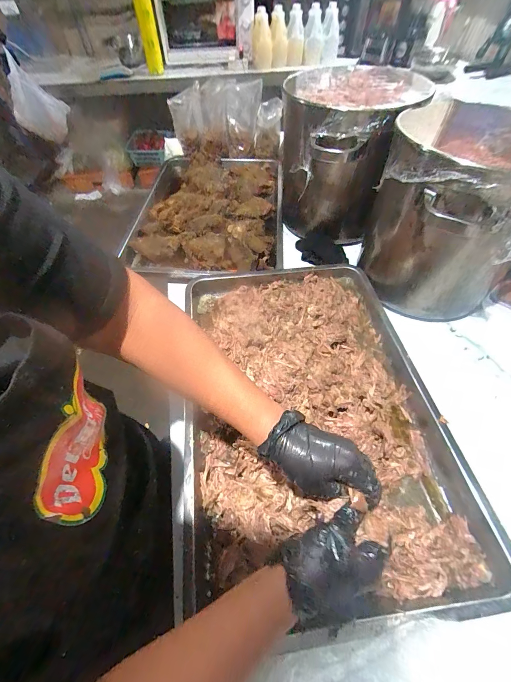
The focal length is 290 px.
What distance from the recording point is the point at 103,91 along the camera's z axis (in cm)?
202.3

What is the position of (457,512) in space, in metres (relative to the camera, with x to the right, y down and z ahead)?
(0.275, 0.235, 0.398)

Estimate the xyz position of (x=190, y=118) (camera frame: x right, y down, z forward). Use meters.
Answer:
(-0.203, -0.695, 0.917)

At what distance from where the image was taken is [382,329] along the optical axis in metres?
0.574

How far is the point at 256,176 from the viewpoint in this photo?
934mm

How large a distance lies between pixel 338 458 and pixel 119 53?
271.4cm

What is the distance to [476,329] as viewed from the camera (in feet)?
1.994

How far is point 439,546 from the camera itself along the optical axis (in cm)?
35.8

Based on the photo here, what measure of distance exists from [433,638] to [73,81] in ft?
9.977

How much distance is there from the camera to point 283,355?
19.38 inches

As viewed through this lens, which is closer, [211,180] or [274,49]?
[211,180]

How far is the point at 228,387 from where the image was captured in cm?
29.5

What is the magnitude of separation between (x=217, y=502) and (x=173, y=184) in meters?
1.058

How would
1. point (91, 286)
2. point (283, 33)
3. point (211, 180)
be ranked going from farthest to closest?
point (283, 33)
point (211, 180)
point (91, 286)

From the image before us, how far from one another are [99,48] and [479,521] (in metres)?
2.970

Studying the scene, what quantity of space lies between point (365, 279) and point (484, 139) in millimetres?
277

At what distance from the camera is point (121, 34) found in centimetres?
189.7

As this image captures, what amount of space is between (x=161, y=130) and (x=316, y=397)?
2543 mm

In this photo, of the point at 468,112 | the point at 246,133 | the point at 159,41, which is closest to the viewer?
the point at 468,112

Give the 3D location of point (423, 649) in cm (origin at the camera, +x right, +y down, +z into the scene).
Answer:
(20.8, 38.4, 36.0)

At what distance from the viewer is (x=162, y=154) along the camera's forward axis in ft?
7.293

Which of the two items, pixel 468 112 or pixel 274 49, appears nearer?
pixel 468 112

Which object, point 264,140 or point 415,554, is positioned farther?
point 264,140
